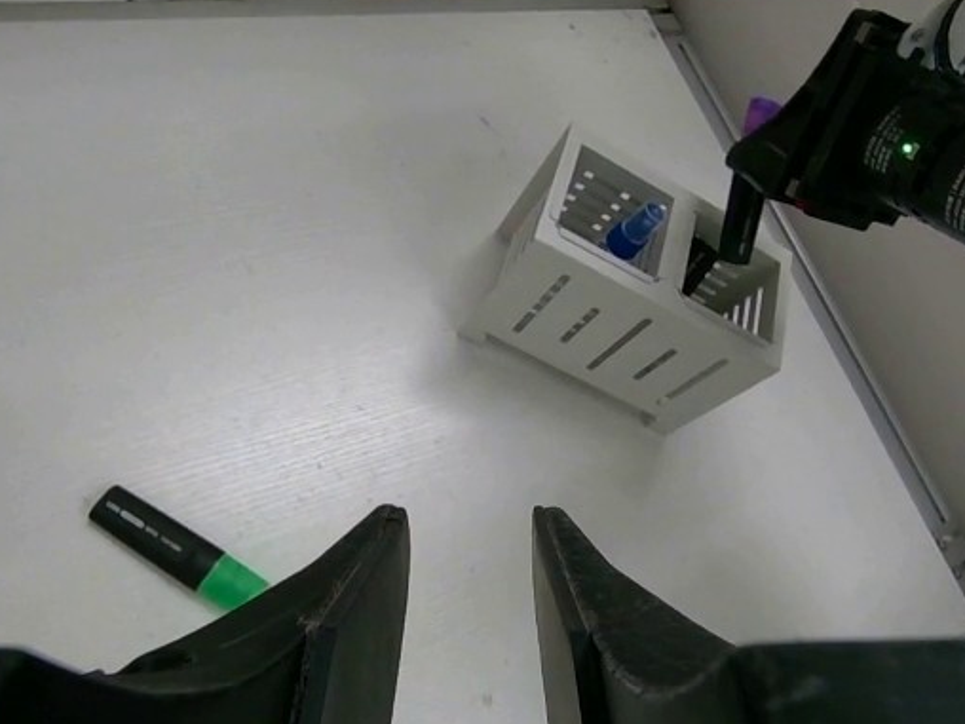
<question>Do we move right or left to line up with the white two-compartment box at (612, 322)?</question>
<answer>Confirmed: right.</answer>
<question>Would the gripper still be short of the white two-compartment box after advancing 200 mm in the direction it points? True or false?</question>
<answer>true</answer>
